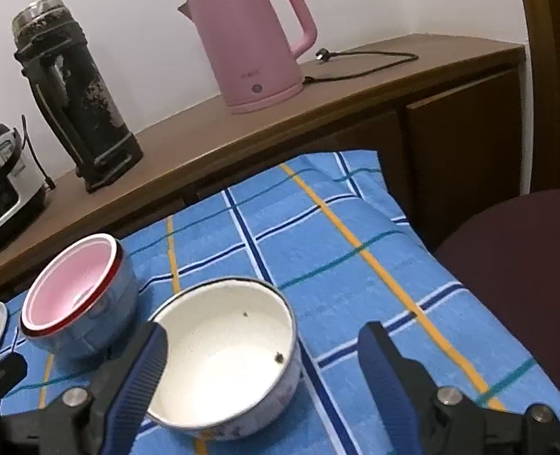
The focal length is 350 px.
Relative to the camera, the point at (432, 53) sits at a depth of 56.3 cm.
The distance between the lens and the pink bowl seen at (73, 288) is 30.5 cm.
Between the enamel bowl seen at (225, 356) and the point at (7, 113), the more distant from the lens is the point at (7, 113).
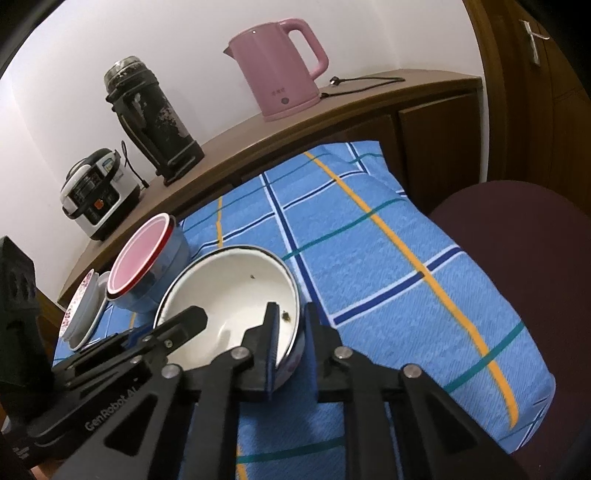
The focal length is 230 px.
Relative to the camera, the point at (336, 171) sits at a depth of 26.6 cm.
The distance between the lens and the point at (467, 146) is 42.8 cm.
Between the point at (339, 212) and the point at (348, 66), the more distant from the lens is the point at (348, 66).
